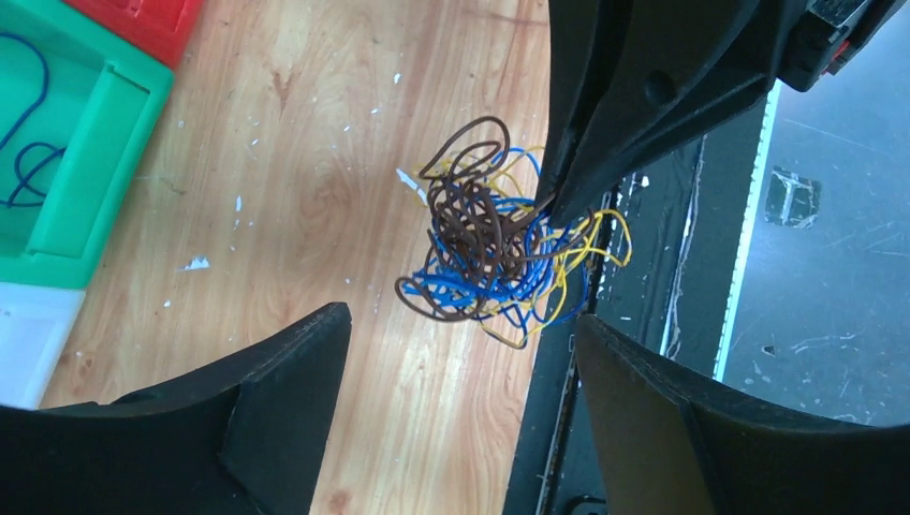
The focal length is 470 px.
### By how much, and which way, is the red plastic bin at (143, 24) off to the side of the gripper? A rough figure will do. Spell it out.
Left by six inches.

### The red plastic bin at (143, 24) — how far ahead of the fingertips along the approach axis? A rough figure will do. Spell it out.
Six inches.

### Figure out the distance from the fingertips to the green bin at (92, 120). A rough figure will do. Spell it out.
Eight inches.

